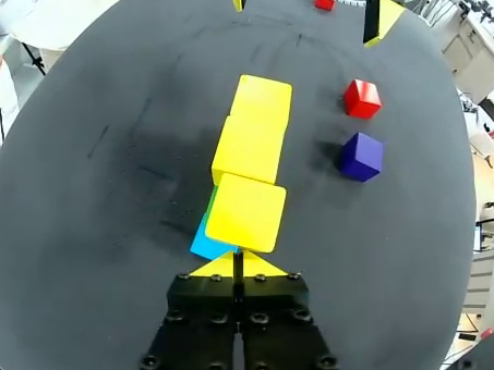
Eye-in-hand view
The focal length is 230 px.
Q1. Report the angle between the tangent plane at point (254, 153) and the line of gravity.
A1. 89 degrees

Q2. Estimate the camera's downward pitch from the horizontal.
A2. 73 degrees

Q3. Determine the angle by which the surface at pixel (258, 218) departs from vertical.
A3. 90 degrees

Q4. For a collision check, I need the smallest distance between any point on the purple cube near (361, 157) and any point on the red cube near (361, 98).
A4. 41 millimetres

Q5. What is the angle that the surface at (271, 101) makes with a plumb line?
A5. 89 degrees

